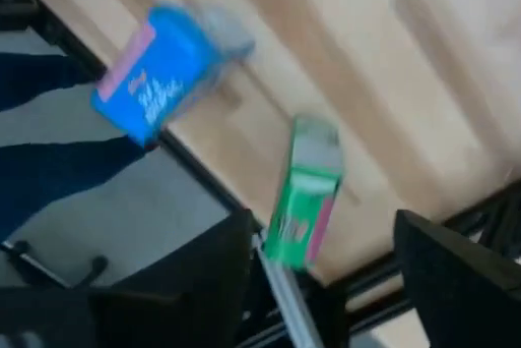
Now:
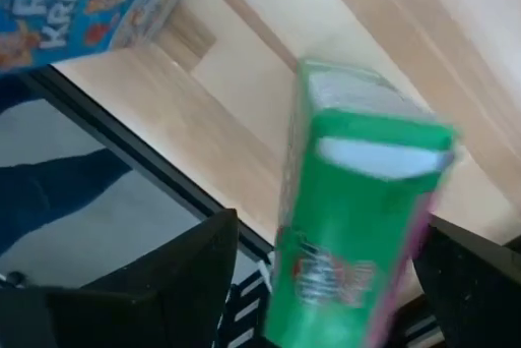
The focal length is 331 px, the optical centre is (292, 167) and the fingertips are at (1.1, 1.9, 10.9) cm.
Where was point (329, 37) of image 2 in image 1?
[308, 105]
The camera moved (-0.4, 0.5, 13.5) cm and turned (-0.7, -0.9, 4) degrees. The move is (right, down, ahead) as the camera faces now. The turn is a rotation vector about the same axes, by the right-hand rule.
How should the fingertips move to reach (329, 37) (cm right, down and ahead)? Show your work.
In image 1: (308, 105)
Lens distortion: small
Corrected for the turn = (308, 105) rotated by (0.7, 0.9, -4) degrees = (309, 100)
Disparity in y = 100 - 37 = 63 px
Pixels from centre = 100 - 167 = -67 px
Depth = (focal length × move down - pixels from centre × move ahead) / disparity = (331 × 0.5 - (-67) × 13.5) / 63 = (165.5 - (-904.5)) / 63 = 1070 / 63 = 17.0 cm
Right of the camera = (x - centre x) × depth / focal length = (329 - 292) × 17.0 / 331 = 1.9 cm
Down from the camera = (y - centre y) × depth / focal length = (37 - 167) × 17.0 / 331 = -6.7 cm
Offset = (right, down, depth) - fingertips = (1.9, -6.7, 17.0) - (1.1, 1.9, 10.9) = (0.8, -8.6, 6.1) cm
If I closed now, would that point be between the fingertips? no
